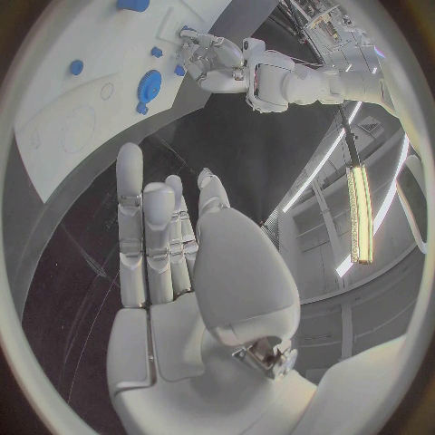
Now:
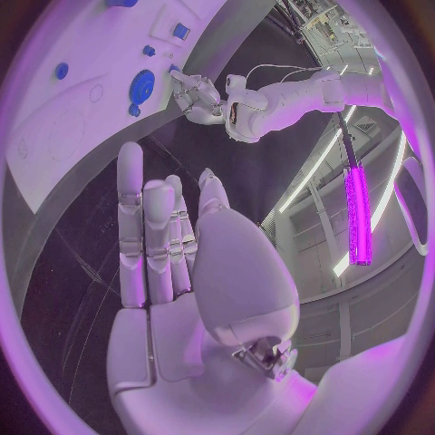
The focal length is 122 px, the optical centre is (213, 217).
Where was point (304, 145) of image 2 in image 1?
[306, 145]
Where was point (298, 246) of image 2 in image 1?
[301, 246]
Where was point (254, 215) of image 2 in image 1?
[256, 214]
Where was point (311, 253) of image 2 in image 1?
[314, 253]
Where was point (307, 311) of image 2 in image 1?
[309, 311]
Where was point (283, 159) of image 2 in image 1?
[286, 158]
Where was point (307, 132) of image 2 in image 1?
[310, 132]
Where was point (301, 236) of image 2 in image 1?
[304, 236]
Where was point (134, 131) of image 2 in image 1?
[141, 129]
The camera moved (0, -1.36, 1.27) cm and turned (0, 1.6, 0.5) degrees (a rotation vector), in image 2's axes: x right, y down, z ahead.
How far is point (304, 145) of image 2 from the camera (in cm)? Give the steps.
Same point in image 1: (306, 145)
Lens distortion: too large to triangulate
Depth by eye ≈ 100.0 cm
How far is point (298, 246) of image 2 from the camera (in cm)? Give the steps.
Same point in image 1: (301, 246)
Lens distortion: too large to triangulate
Depth by eye ≈ 249.8 cm
